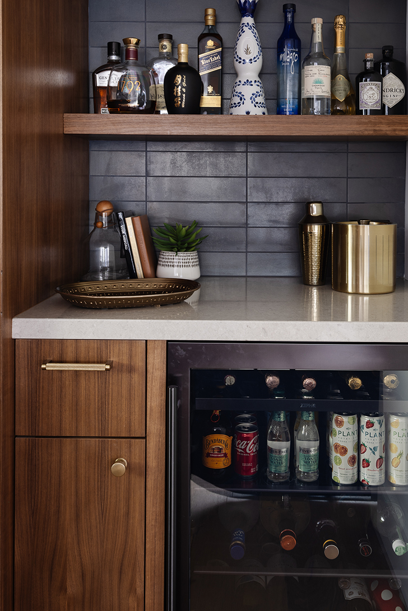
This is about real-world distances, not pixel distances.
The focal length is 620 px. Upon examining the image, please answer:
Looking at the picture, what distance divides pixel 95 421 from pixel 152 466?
159 mm

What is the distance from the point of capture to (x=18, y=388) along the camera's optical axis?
1380 mm

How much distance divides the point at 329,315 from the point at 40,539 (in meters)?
0.81

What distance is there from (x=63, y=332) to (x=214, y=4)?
123 centimetres

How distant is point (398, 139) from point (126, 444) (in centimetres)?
126

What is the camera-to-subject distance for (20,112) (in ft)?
4.54

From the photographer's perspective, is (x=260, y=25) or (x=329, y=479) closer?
(x=329, y=479)

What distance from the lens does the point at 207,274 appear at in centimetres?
206

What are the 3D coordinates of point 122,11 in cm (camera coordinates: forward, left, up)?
(198, 26, 94)

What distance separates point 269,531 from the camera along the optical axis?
1.47m

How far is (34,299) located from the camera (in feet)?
4.98

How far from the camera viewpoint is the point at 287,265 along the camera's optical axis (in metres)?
2.04

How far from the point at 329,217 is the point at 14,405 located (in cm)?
116

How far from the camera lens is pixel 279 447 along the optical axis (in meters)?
1.46

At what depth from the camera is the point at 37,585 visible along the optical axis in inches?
55.3

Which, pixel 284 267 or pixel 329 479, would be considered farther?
pixel 284 267

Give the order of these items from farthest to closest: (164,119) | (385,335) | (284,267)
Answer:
(284,267)
(164,119)
(385,335)

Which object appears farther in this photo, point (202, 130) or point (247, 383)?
point (202, 130)

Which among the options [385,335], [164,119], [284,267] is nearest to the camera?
[385,335]

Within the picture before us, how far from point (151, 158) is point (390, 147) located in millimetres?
776

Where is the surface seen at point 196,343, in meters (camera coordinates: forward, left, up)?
(1.35, 0.02, -0.08)

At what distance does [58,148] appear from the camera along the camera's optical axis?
1693 millimetres

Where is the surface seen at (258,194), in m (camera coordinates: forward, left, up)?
(2.02, -0.18, 0.36)
